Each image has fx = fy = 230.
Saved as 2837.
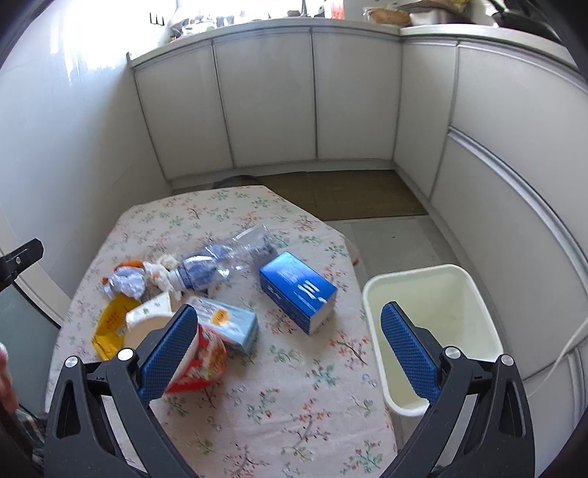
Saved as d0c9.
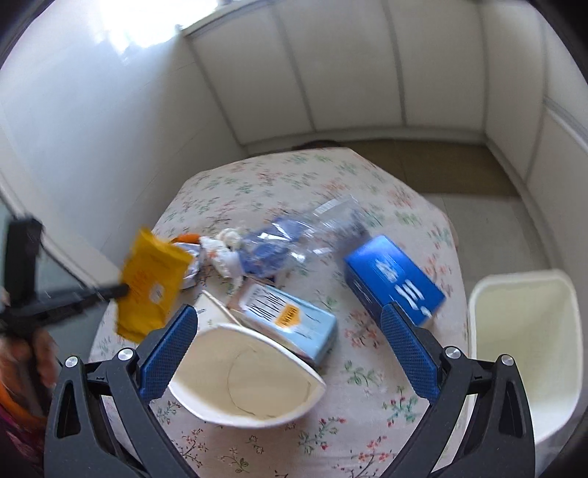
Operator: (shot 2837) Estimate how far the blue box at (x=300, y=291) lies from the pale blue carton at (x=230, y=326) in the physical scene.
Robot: 10.1 cm.
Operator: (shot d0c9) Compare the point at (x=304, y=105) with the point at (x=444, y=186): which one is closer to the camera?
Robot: The point at (x=444, y=186).
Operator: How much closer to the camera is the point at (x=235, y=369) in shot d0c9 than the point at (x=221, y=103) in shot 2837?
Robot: 59.5 cm.
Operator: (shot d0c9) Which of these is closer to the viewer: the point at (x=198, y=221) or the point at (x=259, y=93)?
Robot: The point at (x=198, y=221).
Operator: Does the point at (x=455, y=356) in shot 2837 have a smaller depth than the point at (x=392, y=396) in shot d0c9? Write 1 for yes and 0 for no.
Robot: 1
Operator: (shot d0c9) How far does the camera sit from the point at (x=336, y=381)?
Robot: 19.1 cm.
